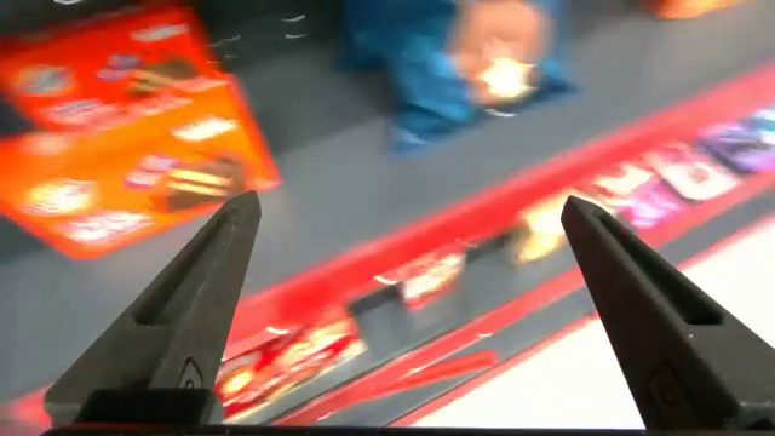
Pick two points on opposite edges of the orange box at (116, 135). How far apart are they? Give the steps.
True size: about 21.9 cm
Edge pixels: (73, 25), (155, 234)
Size in the image = sqrt((155 - 73)^2 + (234 - 25)^2) = 225 px
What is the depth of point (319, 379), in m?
0.689
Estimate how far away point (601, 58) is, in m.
0.458
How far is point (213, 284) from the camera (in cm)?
9.2
